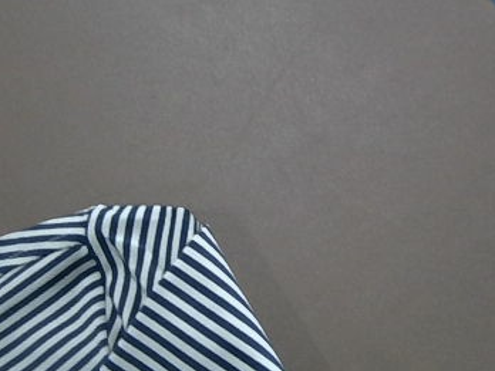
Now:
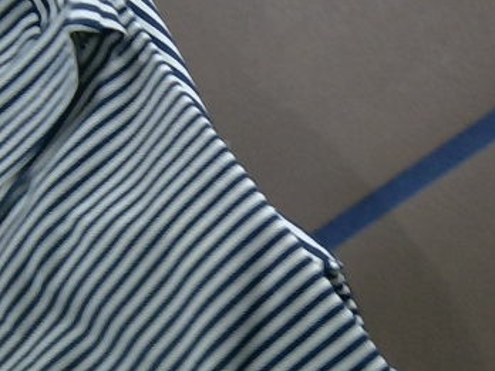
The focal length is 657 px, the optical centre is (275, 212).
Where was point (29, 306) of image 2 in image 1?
out of view
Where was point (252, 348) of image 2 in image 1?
out of view
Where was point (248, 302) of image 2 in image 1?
out of view
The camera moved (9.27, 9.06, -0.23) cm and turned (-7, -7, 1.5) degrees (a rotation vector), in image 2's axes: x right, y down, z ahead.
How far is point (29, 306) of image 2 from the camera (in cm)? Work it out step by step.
In image 1: out of view, so can't triangulate
Depth by eye: about 23.0 cm
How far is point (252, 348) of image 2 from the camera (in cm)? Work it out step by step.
In image 1: out of view, so can't triangulate
Depth by eye: about 20.2 cm
